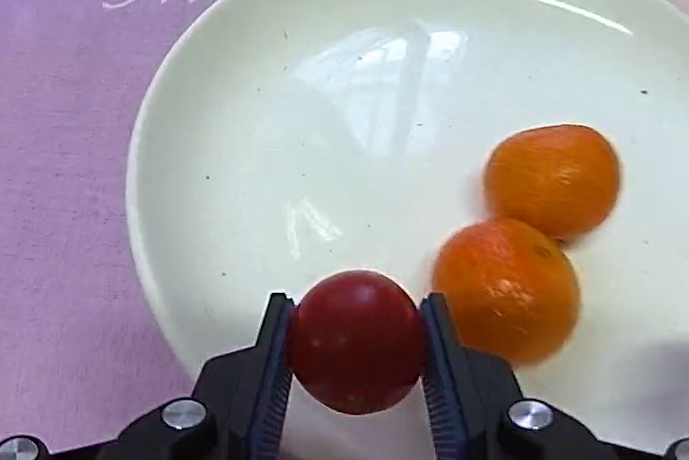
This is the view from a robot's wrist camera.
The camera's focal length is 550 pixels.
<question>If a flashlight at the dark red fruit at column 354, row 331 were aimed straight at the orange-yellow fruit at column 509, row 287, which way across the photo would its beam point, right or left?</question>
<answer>right</answer>
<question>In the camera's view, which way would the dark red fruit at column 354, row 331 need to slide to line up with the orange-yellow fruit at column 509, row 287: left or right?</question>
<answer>right</answer>
